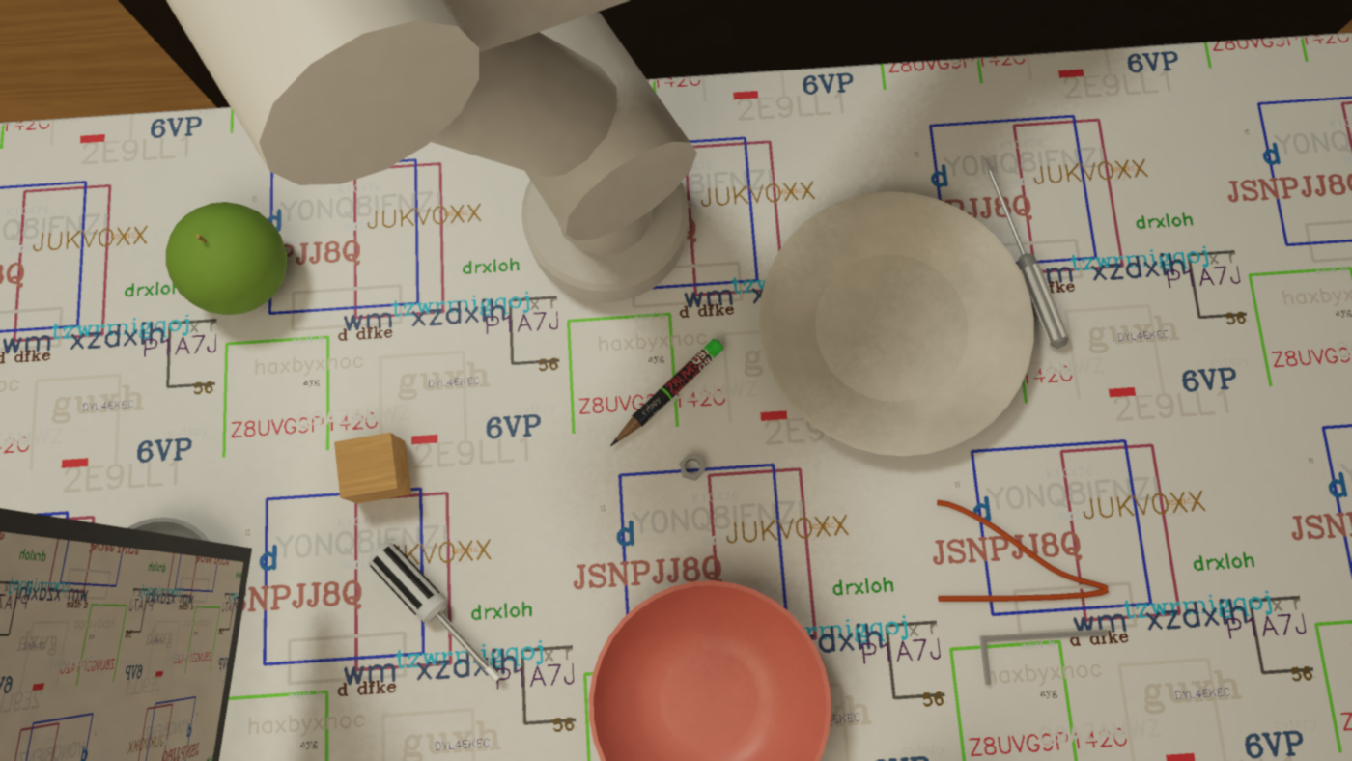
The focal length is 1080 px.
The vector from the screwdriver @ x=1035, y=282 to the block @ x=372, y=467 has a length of 475 mm.
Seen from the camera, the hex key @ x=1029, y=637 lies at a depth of 717 mm.
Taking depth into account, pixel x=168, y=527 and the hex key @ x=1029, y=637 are 582 mm apart.
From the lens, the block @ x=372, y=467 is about 712 mm away.
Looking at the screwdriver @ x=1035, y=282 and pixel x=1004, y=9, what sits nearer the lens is the screwdriver @ x=1035, y=282.
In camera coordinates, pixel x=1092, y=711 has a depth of 710 mm.
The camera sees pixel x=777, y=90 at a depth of 808 mm.
